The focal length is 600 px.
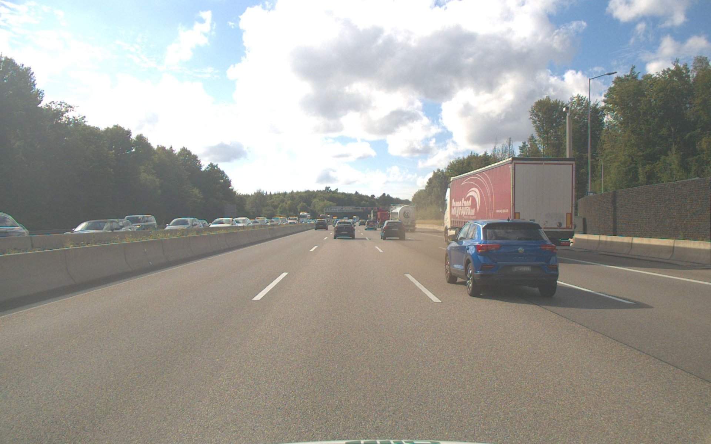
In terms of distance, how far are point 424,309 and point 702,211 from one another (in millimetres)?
23540

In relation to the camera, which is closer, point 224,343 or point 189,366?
point 189,366

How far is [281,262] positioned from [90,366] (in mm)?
15286

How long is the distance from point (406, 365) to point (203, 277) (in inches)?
413

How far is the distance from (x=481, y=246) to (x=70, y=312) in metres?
7.40

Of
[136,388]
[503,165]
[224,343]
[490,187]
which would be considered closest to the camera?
[136,388]

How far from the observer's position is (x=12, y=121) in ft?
196

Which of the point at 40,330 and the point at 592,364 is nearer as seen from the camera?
the point at 592,364

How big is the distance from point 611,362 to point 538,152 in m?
17.2

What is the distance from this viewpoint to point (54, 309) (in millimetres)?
9883

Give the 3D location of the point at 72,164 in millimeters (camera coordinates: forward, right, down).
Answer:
(72398, -34953, -6213)

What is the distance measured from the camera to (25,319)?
8891mm

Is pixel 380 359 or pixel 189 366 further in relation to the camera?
pixel 380 359

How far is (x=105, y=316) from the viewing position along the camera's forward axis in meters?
9.47

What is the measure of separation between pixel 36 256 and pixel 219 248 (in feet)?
53.6

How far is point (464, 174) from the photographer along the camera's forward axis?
109 feet

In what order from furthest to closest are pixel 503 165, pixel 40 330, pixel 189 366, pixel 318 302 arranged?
1. pixel 503 165
2. pixel 318 302
3. pixel 40 330
4. pixel 189 366

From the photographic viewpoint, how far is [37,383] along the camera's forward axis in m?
5.55

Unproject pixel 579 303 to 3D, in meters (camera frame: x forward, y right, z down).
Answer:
(11.05, 4.04, 1.50)

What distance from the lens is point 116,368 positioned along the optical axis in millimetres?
6008

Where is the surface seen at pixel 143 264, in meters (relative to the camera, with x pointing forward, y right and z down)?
(17.79, -6.48, 1.30)

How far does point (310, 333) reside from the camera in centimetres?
795

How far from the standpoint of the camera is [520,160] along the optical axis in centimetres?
2289
